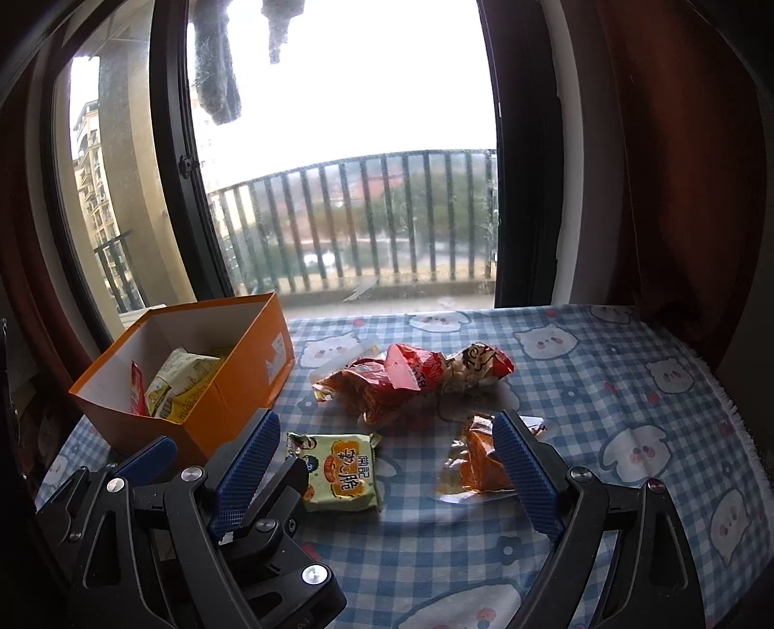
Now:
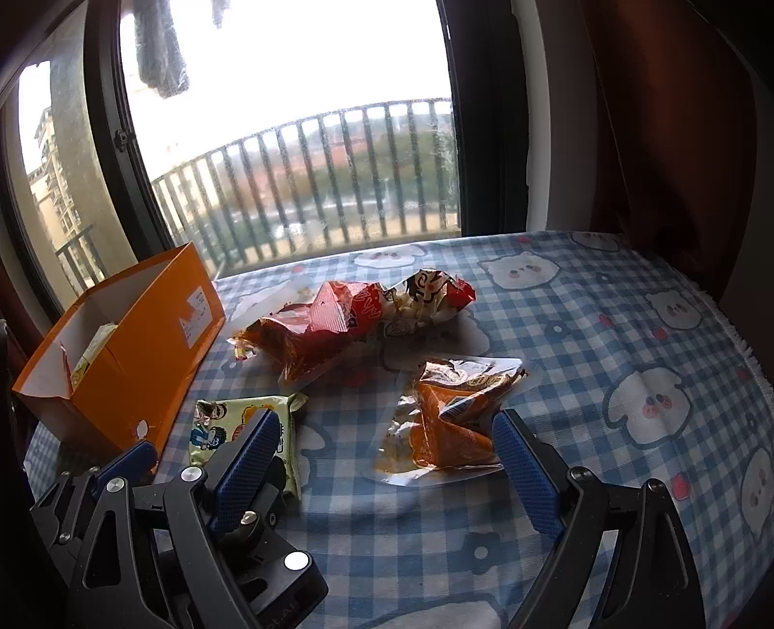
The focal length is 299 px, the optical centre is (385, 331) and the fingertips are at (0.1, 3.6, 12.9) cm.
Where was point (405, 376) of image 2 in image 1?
[456, 425]
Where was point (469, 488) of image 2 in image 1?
[501, 505]
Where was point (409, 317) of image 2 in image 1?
[461, 380]
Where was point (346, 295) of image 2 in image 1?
[415, 360]
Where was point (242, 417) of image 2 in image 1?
[331, 449]
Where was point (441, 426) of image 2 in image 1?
[487, 462]
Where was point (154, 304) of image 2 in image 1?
[248, 347]
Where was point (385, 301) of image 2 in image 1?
[445, 367]
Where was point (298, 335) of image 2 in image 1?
[377, 388]
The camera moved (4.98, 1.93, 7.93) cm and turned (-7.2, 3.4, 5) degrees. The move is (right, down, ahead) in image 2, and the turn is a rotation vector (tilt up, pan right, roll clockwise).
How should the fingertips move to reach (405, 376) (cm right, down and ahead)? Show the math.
In image 1: (456, 425)
Lens distortion: too large to triangulate
Depth by eye ≈ 24.7 cm
Right of the camera = (x - centre x) * depth / focal length = (405 - 385) * 24.7 / 299 = 1.7 cm
Down from the camera = (y - centre y) * depth / focal length = (376 - 331) * 24.7 / 299 = 3.7 cm
Offset = (right, down, depth) - fingertips = (1.7, 3.7, 24.7) - (0.1, 3.6, 12.9) = (1.6, 0.1, 11.8) cm
Between the fingers? no
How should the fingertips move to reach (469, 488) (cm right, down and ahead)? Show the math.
In image 1: (501, 505)
Lens distortion: too large to triangulate
Depth by eye ≈ 16.7 cm
Right of the camera ≈ 5.4 cm
Down from the camera ≈ 10.0 cm
Offset = (right, down, depth) - fingertips = (5.4, 10.0, 16.7) - (0.1, 3.6, 12.9) = (5.3, 6.4, 3.8) cm
Between the fingers? no
